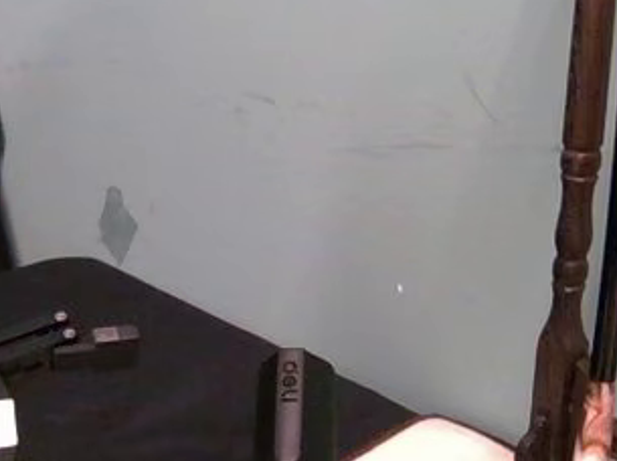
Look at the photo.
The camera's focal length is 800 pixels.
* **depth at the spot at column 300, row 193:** 53 cm.
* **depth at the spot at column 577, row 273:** 29 cm.
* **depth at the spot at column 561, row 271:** 29 cm.
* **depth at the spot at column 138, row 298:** 66 cm.
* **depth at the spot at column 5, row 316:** 64 cm.
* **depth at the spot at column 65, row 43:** 68 cm.
